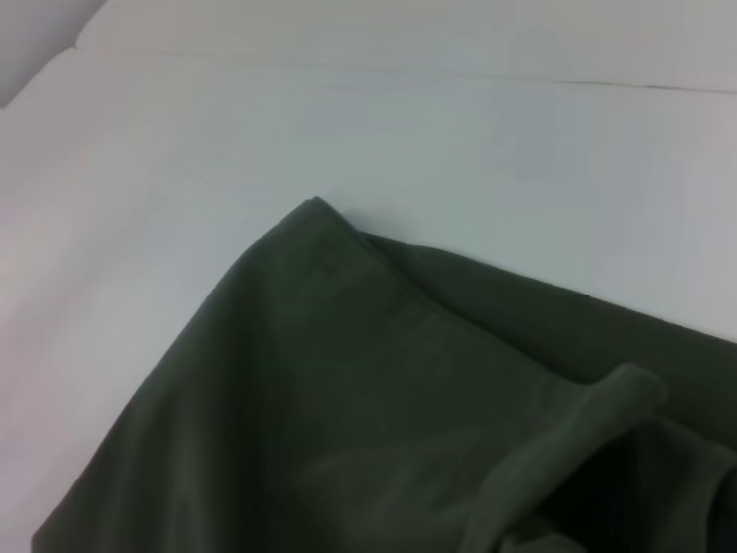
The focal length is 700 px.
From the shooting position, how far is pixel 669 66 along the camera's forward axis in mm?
347

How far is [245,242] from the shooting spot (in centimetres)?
40.7

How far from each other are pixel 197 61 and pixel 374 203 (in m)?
0.270

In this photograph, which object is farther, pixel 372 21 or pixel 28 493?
pixel 372 21

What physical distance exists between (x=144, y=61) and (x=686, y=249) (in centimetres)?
48.9

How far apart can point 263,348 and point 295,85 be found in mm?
218

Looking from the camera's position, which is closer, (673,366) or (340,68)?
(673,366)

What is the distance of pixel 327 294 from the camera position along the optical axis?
34.3 cm

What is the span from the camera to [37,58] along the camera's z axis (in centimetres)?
71.1

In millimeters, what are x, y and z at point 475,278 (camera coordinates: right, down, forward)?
(46, 0, 320)

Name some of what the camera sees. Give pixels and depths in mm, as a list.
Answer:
- shirt (380,403): 300 mm

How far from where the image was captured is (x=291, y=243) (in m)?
0.377

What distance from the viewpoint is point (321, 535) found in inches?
10.97

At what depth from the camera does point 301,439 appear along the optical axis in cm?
30.7

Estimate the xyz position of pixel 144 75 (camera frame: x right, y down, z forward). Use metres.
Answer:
(-0.193, -0.171, 0.591)

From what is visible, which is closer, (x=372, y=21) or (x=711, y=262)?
(x=711, y=262)

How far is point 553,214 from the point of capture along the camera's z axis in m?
0.325

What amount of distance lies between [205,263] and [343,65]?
0.167 meters
